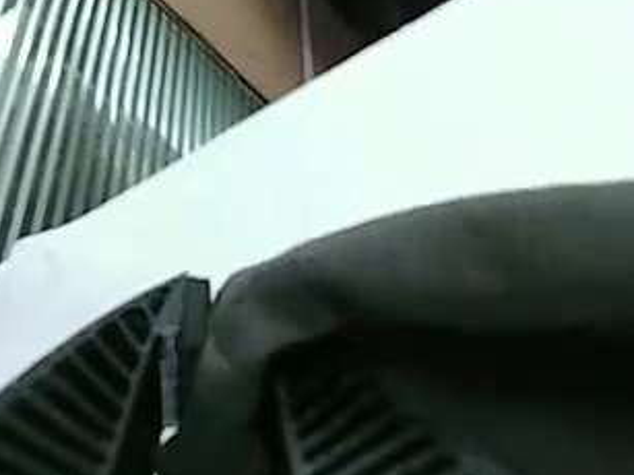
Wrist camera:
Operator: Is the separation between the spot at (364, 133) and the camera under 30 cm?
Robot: no
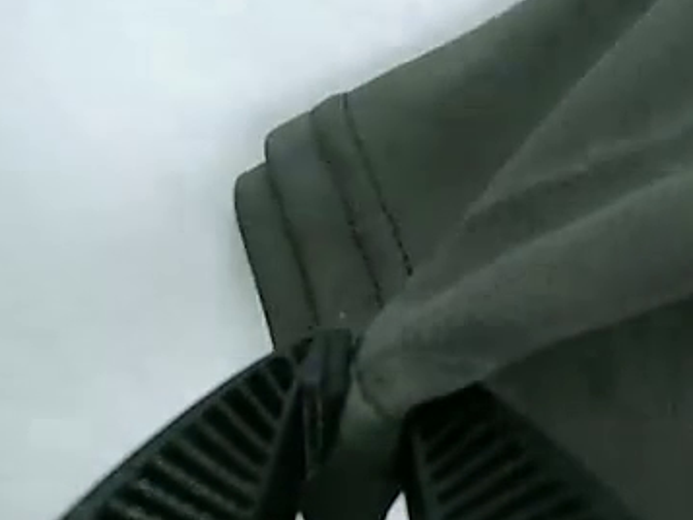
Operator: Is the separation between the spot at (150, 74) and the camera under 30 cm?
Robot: yes
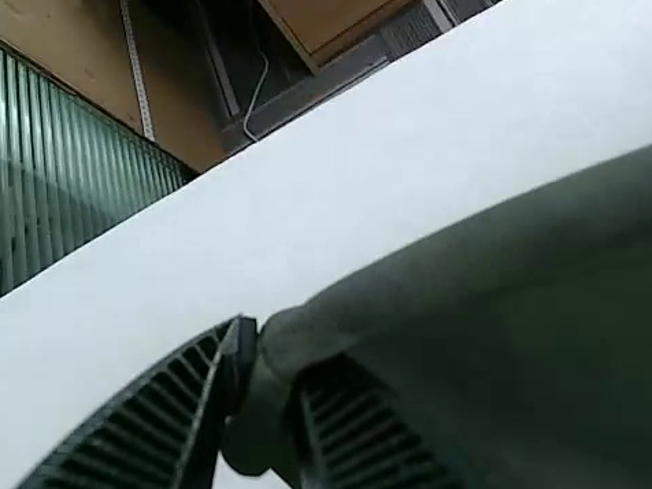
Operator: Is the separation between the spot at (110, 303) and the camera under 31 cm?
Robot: no
